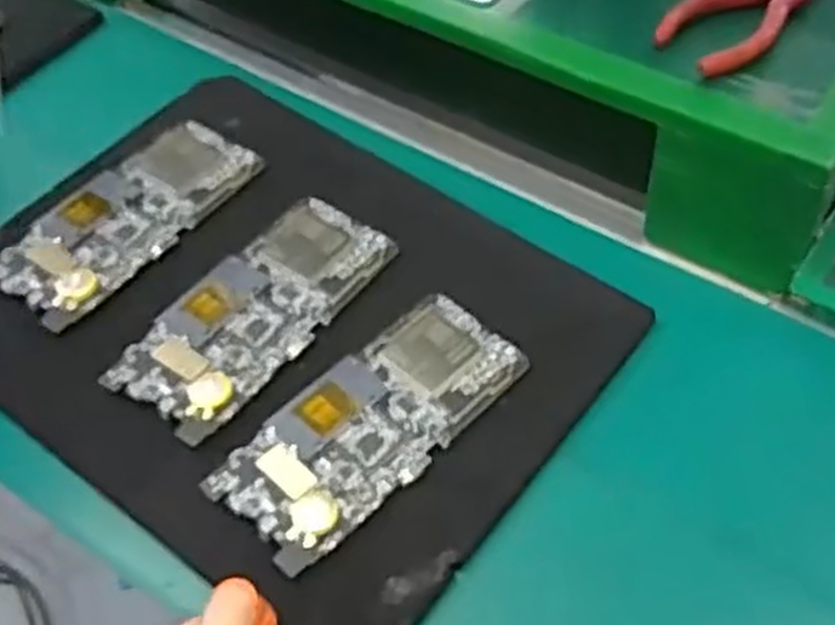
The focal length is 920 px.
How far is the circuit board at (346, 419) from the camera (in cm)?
45.7
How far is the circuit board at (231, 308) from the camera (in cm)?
49.9
